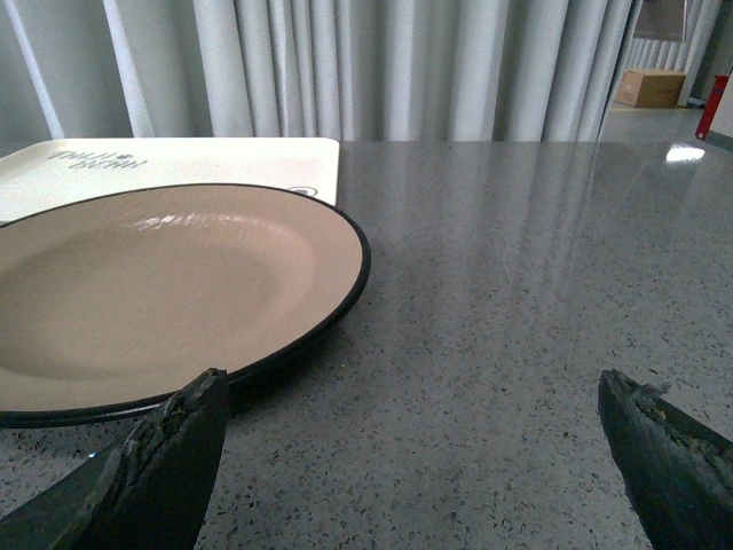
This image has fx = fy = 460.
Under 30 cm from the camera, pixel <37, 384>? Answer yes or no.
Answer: Yes
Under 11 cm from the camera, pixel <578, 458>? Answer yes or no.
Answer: No
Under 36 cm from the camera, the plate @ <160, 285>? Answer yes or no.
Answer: Yes
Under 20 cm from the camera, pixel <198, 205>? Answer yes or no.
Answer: No
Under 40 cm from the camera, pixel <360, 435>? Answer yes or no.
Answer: Yes
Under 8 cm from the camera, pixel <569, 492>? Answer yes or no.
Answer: No
